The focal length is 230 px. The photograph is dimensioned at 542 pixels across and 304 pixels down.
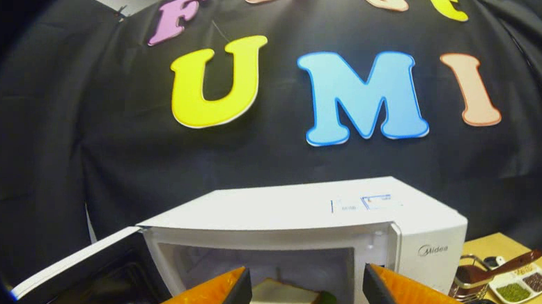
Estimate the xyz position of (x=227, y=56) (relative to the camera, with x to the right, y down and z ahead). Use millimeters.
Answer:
(-145, -343, 634)

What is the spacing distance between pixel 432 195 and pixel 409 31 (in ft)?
1.982

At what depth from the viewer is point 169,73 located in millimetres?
669

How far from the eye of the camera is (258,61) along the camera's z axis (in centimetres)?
61.2

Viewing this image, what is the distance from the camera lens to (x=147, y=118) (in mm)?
667

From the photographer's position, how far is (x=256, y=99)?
1.967ft

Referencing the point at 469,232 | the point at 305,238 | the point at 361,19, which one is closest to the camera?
the point at 305,238

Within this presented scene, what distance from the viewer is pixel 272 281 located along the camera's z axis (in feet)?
1.061

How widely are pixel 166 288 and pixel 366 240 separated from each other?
0.281 meters

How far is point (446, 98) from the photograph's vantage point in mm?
487

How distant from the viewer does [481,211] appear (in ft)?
1.357

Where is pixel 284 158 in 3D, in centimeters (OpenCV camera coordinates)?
(3.5, 1.8, 56.8)

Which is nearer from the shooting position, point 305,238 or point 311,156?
point 305,238

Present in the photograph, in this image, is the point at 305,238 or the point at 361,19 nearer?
the point at 305,238

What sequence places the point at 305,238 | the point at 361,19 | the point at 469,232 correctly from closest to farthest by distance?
1. the point at 305,238
2. the point at 469,232
3. the point at 361,19

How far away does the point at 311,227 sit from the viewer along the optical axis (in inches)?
7.72

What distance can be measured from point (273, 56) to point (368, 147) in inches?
15.75

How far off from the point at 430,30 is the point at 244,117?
715 mm

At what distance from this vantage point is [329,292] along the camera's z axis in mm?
277

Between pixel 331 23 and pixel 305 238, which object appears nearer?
pixel 305 238

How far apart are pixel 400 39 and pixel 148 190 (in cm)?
97.3

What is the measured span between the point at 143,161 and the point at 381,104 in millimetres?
747

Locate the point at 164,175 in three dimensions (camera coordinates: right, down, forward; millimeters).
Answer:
(-336, 74, 640)
